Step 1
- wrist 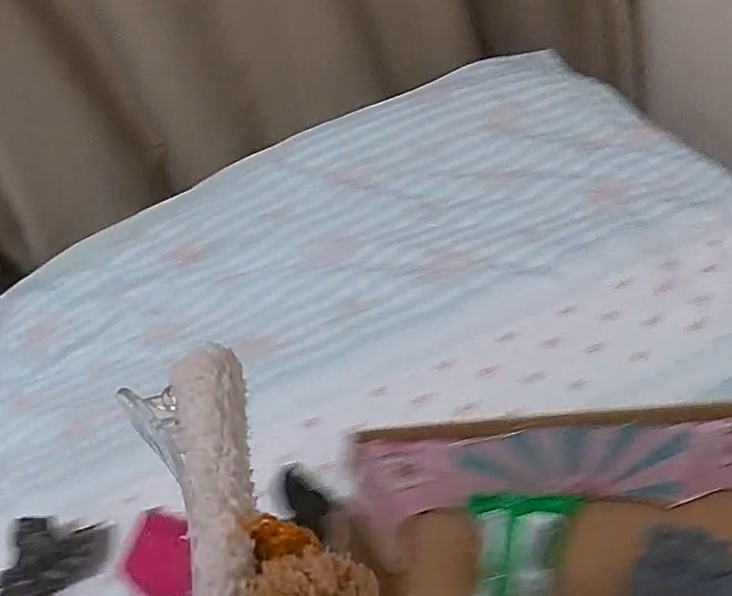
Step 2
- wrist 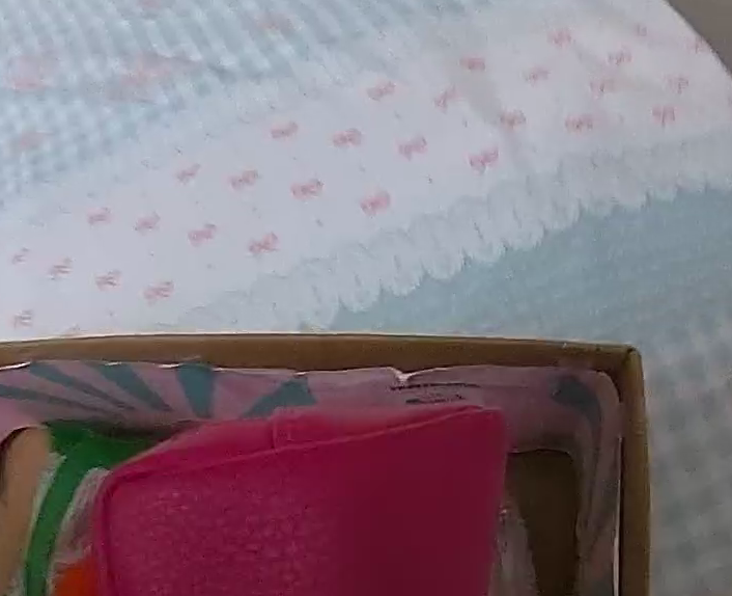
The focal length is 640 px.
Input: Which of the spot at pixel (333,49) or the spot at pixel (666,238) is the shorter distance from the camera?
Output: spot at pixel (666,238)
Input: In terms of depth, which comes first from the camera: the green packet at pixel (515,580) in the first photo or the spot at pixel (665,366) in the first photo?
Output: green packet at pixel (515,580) in the first photo
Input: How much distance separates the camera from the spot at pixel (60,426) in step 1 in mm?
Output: 565
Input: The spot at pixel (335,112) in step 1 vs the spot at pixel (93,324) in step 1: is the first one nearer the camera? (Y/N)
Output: N.
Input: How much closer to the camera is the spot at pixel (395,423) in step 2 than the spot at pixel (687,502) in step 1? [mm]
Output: 293
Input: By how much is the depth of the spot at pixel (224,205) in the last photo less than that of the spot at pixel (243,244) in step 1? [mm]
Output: 319
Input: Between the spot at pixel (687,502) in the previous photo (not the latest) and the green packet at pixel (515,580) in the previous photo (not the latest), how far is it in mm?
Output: 135
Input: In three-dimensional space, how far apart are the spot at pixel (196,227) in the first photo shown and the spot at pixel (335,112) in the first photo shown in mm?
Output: 297
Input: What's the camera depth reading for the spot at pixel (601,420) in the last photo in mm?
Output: 177
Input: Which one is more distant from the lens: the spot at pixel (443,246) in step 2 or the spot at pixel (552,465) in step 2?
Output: spot at pixel (443,246) in step 2
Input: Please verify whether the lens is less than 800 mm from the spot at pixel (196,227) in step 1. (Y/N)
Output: Y.
